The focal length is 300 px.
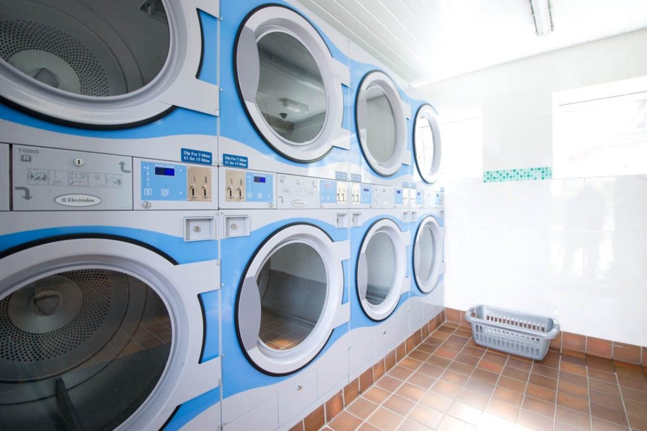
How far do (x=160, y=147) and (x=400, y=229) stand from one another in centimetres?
178

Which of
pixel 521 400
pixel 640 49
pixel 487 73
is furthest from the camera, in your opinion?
pixel 487 73

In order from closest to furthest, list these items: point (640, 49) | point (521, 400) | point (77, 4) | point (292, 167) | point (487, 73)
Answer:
point (77, 4) → point (292, 167) → point (521, 400) → point (640, 49) → point (487, 73)

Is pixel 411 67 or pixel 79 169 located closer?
pixel 79 169

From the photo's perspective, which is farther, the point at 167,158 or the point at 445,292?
the point at 445,292

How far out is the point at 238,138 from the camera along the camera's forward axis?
4.08ft

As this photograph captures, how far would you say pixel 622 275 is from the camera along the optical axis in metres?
2.34

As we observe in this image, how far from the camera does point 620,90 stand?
241cm

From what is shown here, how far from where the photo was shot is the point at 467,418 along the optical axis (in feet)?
5.76

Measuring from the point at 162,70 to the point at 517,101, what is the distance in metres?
2.94

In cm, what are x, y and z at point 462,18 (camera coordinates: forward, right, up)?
(212, 97, 138)

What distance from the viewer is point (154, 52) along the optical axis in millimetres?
1023

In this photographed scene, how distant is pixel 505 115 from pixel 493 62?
51 centimetres

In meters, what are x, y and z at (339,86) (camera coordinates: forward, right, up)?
(1.73, 0.09, 0.74)

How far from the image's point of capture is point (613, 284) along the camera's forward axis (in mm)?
2371

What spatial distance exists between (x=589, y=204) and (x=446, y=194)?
113 centimetres

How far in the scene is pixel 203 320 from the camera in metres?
1.12

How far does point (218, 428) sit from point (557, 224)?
9.43 ft

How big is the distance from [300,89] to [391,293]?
5.25 feet

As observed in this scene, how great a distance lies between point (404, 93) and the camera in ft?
8.10

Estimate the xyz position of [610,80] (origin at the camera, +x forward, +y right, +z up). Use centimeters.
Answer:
(239, 226, 106)

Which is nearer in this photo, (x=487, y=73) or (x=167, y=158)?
(x=167, y=158)

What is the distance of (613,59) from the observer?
238 centimetres
